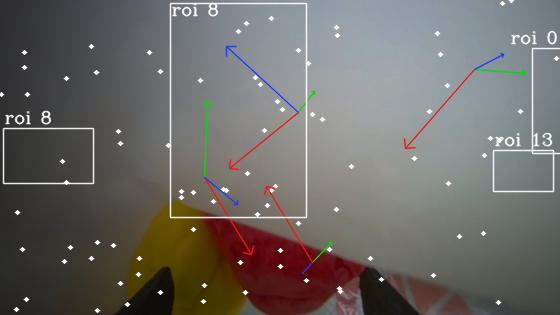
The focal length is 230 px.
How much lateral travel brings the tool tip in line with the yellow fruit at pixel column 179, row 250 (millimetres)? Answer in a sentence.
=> To be in line with the yellow fruit at pixel column 179, row 250, the fingertips should slide 41 mm to the left.
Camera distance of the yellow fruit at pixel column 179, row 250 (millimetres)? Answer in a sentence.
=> The camera's distance to the yellow fruit at pixel column 179, row 250 comes out to 113 mm.
